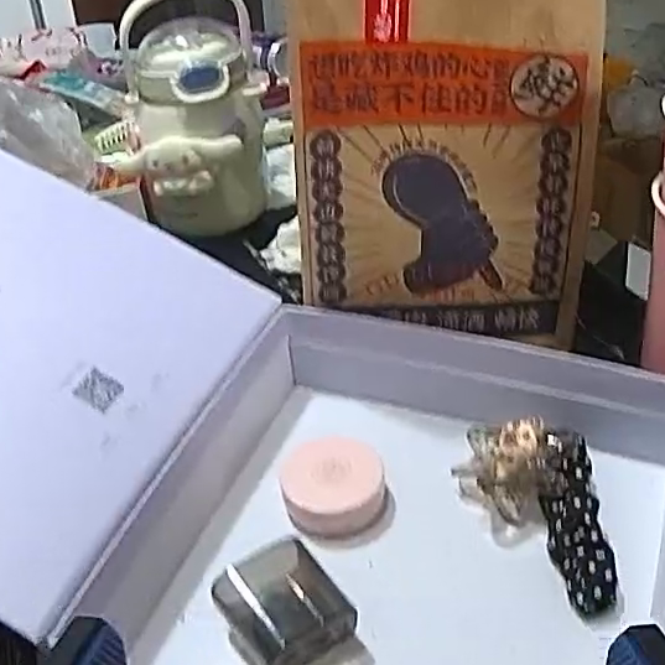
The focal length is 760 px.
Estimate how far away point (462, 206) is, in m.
0.368
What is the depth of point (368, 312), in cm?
40.7
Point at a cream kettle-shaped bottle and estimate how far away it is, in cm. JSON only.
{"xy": [192, 82], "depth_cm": 47.1}
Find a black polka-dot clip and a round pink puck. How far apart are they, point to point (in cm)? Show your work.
Black polka-dot clip: at (571, 507), depth ≈ 32.9 cm
Round pink puck: at (331, 478), depth ≈ 35.7 cm
Difference in the image plane ≈ 10.8 cm
Depth difference = 35.7 - 32.9 = 2.8 cm
Straight-line distance = √(difference in the image plane² + depth difference²) = √(10.8² + 2.8²) = 11.2 cm
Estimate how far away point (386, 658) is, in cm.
31.0
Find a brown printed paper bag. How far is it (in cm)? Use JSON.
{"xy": [447, 87], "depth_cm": 32.6}
